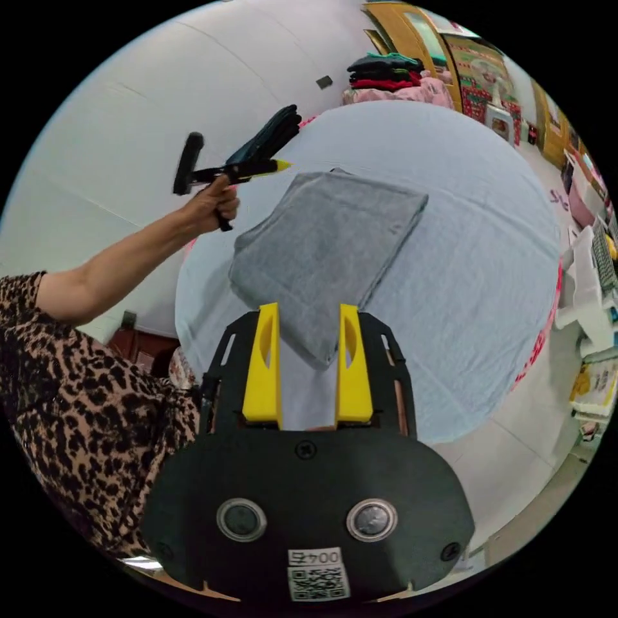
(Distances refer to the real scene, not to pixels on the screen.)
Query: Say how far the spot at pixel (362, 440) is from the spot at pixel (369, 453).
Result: Roughly 0.5 cm
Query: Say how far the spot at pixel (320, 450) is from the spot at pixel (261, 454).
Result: Roughly 1.8 cm
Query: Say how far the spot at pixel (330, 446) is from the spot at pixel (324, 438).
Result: Roughly 0.3 cm
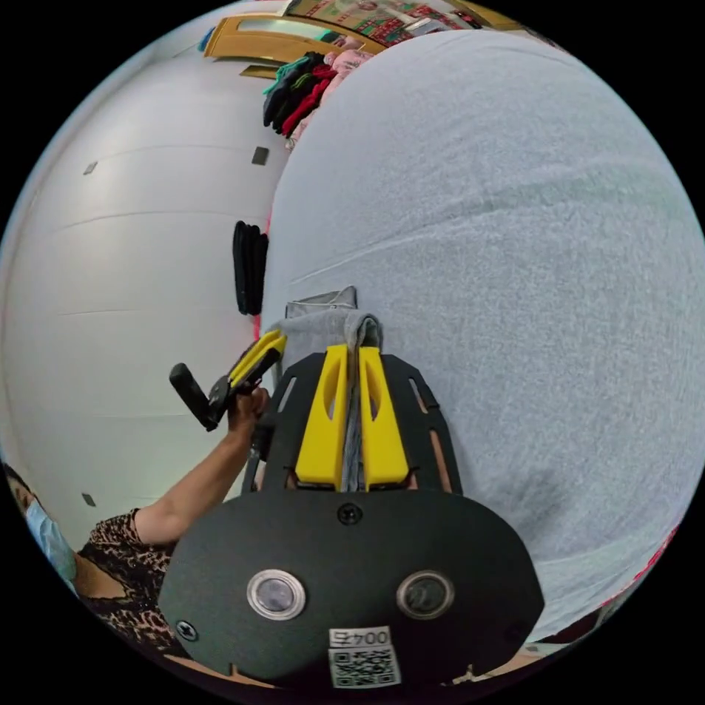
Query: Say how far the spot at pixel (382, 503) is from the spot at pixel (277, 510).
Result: Roughly 2.9 cm
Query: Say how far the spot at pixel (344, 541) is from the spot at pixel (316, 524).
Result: Roughly 0.8 cm
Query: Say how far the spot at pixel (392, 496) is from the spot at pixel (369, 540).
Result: Roughly 1.4 cm
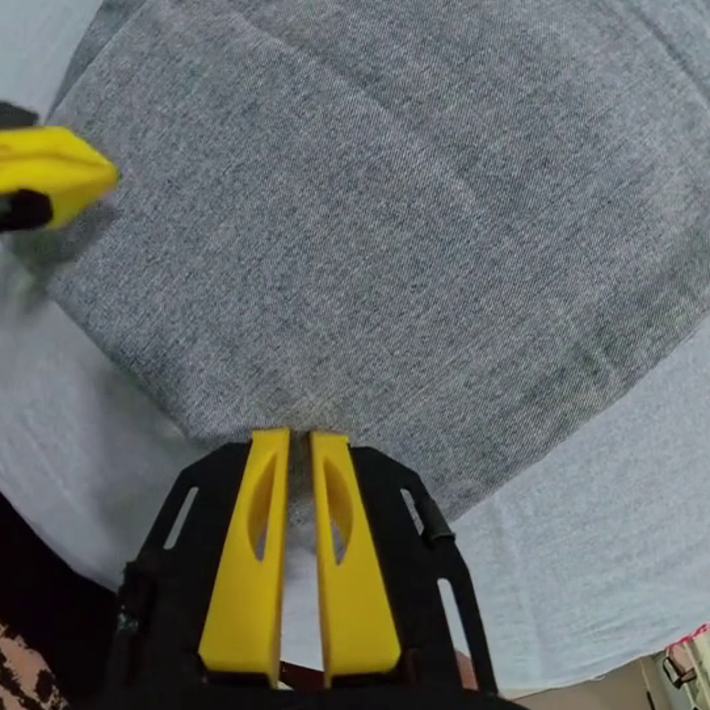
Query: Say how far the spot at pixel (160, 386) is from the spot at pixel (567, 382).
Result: Roughly 20.2 cm
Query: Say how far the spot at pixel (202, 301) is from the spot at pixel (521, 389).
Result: Roughly 15.3 cm
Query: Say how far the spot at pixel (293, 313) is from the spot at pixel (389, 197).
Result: Roughly 6.4 cm
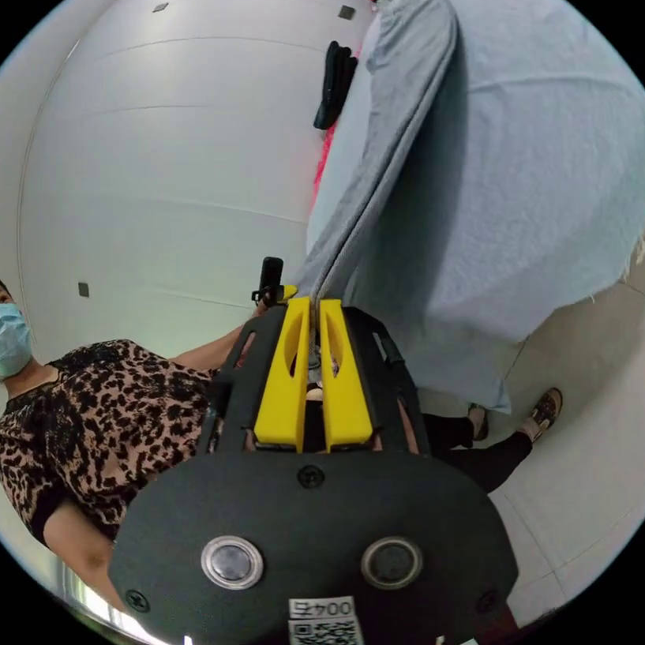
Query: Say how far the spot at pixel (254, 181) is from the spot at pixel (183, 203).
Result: Roughly 47.9 cm
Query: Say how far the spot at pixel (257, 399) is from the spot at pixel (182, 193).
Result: Roughly 153.9 cm
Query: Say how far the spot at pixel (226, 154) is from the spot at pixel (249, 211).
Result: Roughly 40.2 cm
